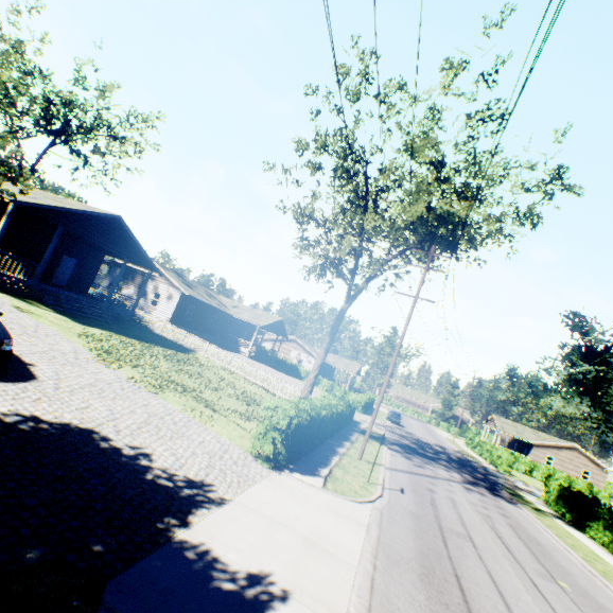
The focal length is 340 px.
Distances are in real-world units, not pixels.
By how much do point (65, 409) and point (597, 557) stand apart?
2338 cm

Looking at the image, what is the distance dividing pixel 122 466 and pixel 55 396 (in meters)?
3.40

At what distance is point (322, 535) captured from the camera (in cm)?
806

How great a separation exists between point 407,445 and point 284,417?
21997 millimetres

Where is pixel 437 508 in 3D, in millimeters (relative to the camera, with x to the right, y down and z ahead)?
(5551, 8598, 14146)

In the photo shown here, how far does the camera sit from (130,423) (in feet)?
31.6

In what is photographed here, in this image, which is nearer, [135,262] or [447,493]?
[447,493]

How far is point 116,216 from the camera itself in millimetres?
21451

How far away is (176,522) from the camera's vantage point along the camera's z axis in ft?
21.1

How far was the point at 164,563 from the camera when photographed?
5294mm

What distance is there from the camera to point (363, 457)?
17.8 meters

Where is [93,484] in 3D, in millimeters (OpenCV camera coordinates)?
(-4096, 3434, 6397)

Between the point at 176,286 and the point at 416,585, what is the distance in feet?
109

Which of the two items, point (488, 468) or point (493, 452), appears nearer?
point (488, 468)

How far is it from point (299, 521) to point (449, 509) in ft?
32.0

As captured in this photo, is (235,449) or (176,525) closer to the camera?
(176,525)

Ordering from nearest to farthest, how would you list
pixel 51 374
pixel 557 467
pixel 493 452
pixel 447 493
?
pixel 51 374 < pixel 447 493 < pixel 493 452 < pixel 557 467

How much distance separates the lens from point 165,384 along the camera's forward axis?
14.7 m

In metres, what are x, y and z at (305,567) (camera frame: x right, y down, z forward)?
(-0.01, 5.14, 6.49)

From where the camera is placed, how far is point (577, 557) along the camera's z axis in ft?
48.2

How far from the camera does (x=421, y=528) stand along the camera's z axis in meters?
11.1

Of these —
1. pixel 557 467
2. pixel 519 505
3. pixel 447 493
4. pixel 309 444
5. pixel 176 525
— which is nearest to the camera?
pixel 176 525

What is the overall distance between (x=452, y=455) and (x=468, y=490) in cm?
1611
